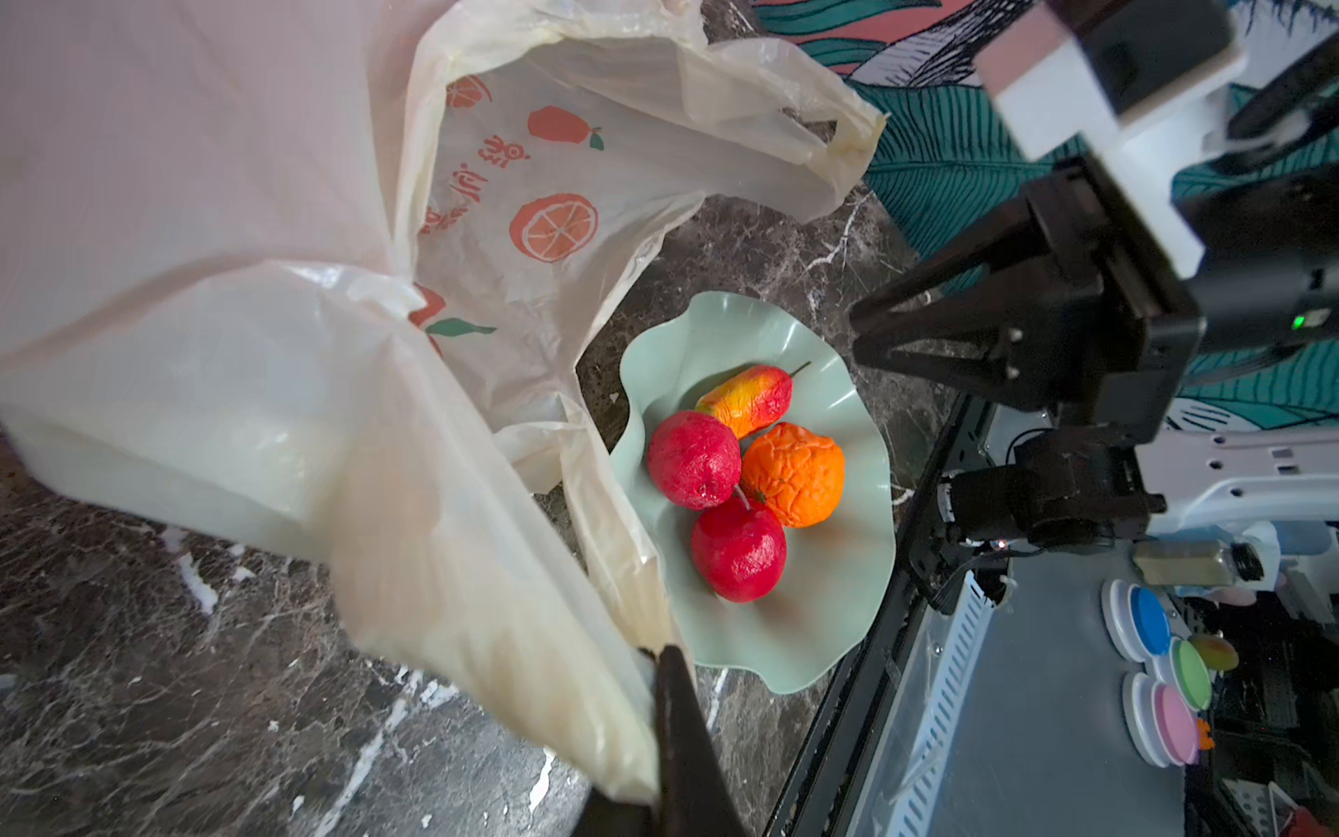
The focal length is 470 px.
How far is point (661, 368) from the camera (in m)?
0.291
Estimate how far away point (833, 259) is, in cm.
49.7
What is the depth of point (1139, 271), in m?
0.145
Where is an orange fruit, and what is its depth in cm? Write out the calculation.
Location: (792, 460)
Edges: (760, 437), (835, 508)
Size in the image = sqrt((835 - 760)**2 + (508 - 437)**2) = 103 px
Real size ~ 6.4 cm
Depth = focal length * real size / size in the image = 470 * 6.4 / 103 = 29.2 cm
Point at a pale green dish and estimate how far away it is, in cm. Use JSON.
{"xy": [783, 635], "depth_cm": 28.6}
